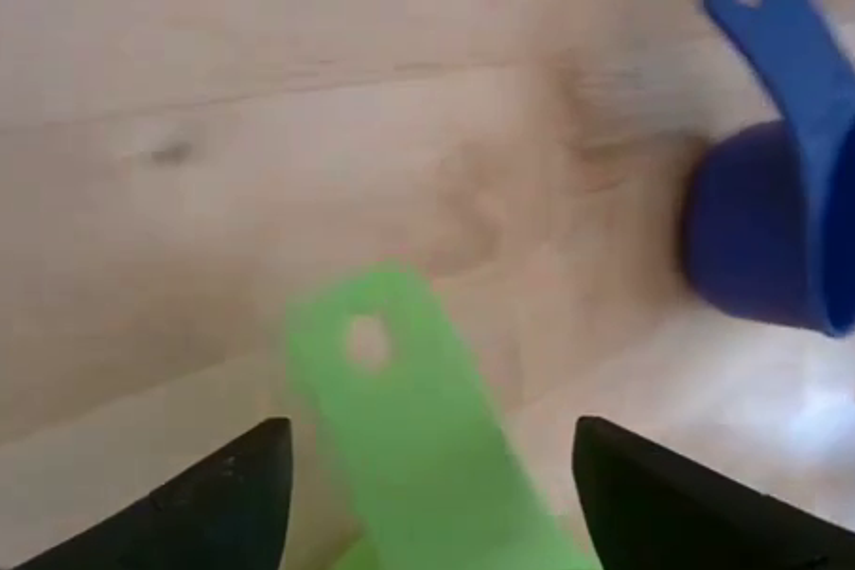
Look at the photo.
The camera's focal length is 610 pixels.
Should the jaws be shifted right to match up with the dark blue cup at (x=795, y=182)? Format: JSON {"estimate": true}
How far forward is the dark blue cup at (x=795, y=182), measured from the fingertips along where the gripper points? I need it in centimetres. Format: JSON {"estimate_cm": 8.8}
